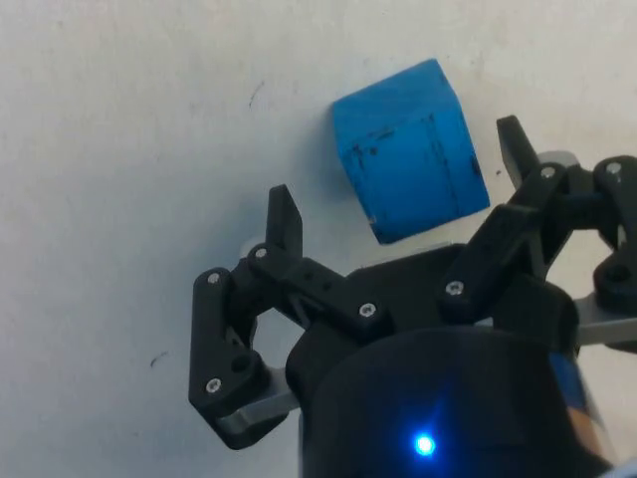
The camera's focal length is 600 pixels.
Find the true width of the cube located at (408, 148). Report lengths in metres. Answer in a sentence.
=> The real width of the cube located at (408, 148) is roughly 0.048 metres.
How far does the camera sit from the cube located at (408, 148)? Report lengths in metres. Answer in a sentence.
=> The cube located at (408, 148) is at a depth of 0.231 metres.
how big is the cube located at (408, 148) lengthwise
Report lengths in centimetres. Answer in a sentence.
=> The longest side of the cube located at (408, 148) is approximately 6.9 centimetres.
